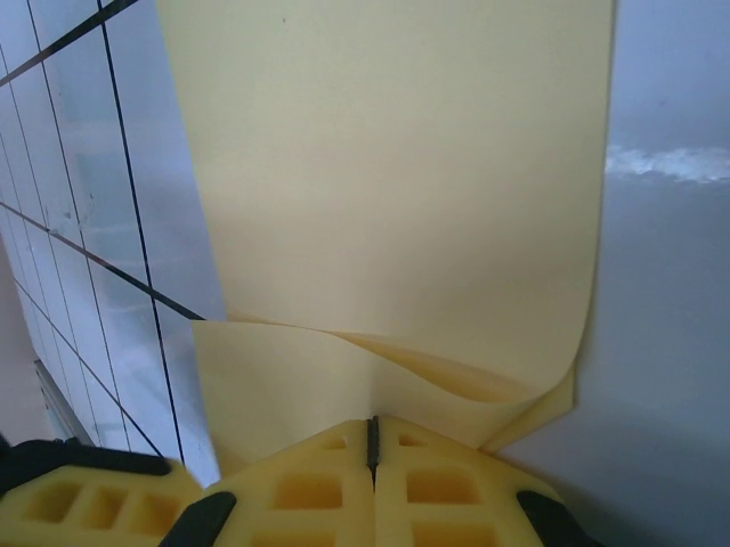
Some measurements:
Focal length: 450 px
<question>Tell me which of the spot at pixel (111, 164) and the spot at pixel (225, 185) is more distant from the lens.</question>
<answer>The spot at pixel (111, 164)</answer>
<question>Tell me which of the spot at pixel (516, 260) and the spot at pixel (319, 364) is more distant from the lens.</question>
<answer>The spot at pixel (319, 364)</answer>
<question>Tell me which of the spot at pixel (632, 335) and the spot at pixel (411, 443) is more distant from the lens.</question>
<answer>The spot at pixel (411, 443)</answer>
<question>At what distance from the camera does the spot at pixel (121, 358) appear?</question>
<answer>249 millimeters</answer>
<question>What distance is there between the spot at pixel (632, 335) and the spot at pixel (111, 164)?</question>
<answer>195 millimeters</answer>
